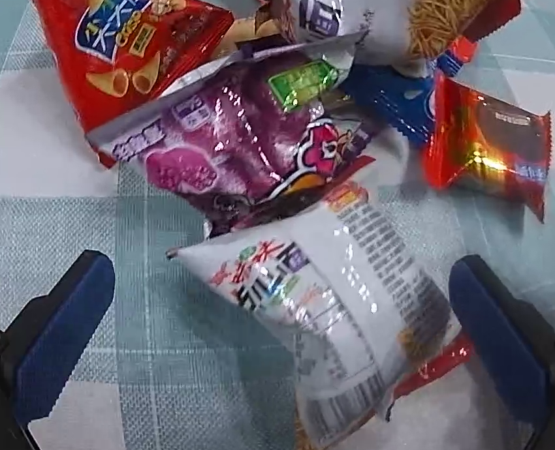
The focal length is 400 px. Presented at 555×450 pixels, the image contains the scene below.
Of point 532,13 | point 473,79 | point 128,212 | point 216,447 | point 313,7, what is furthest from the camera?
point 532,13

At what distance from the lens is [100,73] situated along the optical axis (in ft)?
0.454

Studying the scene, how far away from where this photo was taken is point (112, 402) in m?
0.144

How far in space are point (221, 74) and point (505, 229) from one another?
17.0 centimetres

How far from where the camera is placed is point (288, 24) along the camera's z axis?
11.8cm

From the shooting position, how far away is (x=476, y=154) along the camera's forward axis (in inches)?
6.63

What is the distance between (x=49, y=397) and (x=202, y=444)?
0.088 meters

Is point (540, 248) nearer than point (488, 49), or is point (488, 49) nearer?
point (540, 248)

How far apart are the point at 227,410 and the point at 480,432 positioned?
4.56 inches

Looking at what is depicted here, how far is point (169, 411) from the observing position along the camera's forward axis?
0.146 metres

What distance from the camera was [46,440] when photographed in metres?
0.132

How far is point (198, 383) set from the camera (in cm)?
15.3

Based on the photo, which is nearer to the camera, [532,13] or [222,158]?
[222,158]

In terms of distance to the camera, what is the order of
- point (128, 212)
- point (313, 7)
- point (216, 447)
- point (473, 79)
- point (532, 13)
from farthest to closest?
1. point (532, 13)
2. point (473, 79)
3. point (128, 212)
4. point (216, 447)
5. point (313, 7)

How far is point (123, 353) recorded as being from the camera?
0.152 m

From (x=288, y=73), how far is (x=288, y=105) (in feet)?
0.035

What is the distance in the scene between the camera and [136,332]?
156 mm

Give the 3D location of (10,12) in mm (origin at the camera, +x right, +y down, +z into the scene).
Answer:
(-183, -132, 198)

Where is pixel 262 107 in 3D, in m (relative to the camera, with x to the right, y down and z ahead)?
(-0.005, -0.037, 0.124)

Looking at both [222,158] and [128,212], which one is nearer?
[222,158]

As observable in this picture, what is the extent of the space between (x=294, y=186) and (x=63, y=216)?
11.1cm

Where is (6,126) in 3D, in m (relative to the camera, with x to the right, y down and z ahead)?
(-0.145, -0.045, 0.175)

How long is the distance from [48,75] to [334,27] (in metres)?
0.164
